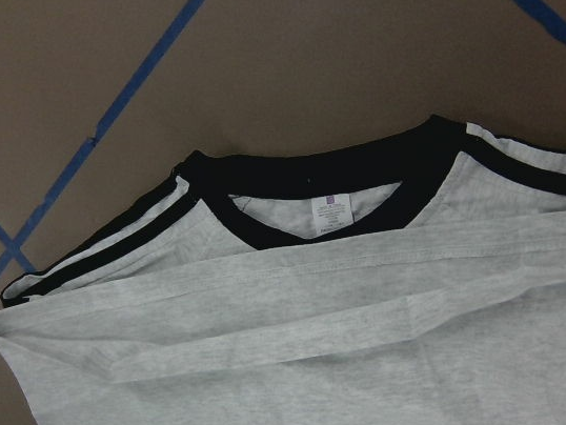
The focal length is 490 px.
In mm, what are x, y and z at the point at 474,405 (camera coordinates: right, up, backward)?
(119, -120, -301)

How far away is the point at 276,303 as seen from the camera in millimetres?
336

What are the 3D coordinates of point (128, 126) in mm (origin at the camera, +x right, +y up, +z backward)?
(-116, 64, -366)

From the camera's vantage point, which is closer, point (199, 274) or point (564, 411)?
point (564, 411)

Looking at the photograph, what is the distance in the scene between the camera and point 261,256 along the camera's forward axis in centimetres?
33.8

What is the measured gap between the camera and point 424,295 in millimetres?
306

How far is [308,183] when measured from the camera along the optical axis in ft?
1.066

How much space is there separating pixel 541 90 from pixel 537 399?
182 millimetres

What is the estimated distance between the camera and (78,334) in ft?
1.280

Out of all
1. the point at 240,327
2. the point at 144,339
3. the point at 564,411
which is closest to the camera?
the point at 564,411

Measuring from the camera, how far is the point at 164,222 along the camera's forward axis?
0.357m

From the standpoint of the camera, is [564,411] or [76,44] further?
[76,44]

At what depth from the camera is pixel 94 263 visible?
0.381m

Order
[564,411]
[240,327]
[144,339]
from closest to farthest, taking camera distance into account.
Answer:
[564,411] < [240,327] < [144,339]

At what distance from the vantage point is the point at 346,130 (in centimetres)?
31.6

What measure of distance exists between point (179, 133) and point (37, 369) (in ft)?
0.770

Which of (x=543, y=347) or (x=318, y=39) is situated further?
(x=318, y=39)

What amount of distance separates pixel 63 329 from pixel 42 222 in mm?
90

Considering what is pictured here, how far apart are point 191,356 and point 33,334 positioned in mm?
148

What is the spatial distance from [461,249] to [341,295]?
3.21 inches

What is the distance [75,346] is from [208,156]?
193 millimetres

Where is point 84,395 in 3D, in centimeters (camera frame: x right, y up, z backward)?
(-15.9, -14.6, -38.8)

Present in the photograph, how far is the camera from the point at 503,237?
0.951 ft
